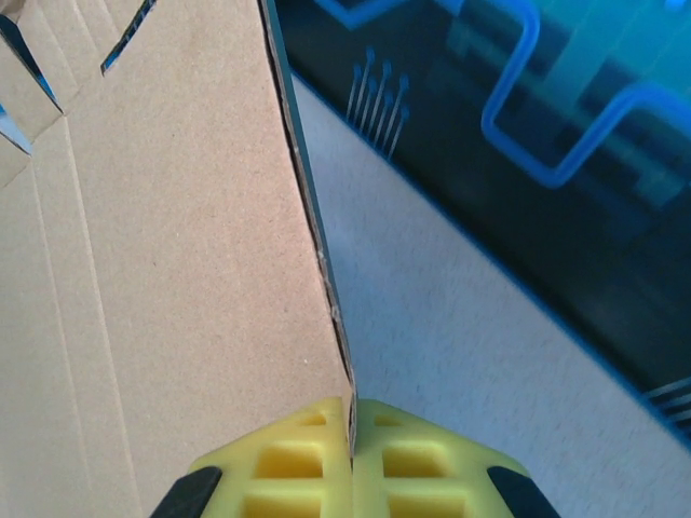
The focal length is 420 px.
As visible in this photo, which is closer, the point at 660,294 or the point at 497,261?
the point at 660,294

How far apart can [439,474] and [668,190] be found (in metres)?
0.470

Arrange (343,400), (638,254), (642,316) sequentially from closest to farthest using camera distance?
(343,400) → (638,254) → (642,316)

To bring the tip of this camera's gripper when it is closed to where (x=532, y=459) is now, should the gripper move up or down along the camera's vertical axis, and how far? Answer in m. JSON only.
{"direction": "down", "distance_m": 0.190}

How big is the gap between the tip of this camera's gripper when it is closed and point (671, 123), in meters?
0.448

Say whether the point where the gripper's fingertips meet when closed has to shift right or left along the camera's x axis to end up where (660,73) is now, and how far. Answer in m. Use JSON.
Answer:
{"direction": "right", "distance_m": 0.278}

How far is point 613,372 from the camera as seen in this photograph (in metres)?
0.558

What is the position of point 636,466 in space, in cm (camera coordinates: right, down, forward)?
(34.1, 24.0, 49.3)

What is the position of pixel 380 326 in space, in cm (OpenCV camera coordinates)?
(4.2, 8.0, 53.6)

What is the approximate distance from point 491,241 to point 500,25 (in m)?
0.285

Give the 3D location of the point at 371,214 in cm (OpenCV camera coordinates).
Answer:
(3.7, -7.3, 62.9)

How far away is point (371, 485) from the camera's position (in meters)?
0.059

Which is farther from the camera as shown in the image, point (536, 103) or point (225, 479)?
point (536, 103)

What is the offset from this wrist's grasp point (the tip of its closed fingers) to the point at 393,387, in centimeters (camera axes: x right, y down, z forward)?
(5.3, 11.2, 40.5)

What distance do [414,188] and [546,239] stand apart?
0.215 meters

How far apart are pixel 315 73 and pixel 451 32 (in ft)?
1.001

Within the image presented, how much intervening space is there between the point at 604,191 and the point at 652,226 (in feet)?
0.195

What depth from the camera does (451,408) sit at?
49.6cm

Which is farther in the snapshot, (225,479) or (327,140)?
(327,140)

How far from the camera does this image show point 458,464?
6.4 centimetres

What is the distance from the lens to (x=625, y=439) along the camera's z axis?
1.668 ft

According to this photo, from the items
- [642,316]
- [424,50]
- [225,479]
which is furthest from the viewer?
[424,50]

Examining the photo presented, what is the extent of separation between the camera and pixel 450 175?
2.043 ft

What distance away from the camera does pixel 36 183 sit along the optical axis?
23.8cm

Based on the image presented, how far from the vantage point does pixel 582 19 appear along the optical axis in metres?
0.399

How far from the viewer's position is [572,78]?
43.0cm

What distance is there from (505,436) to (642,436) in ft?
0.595
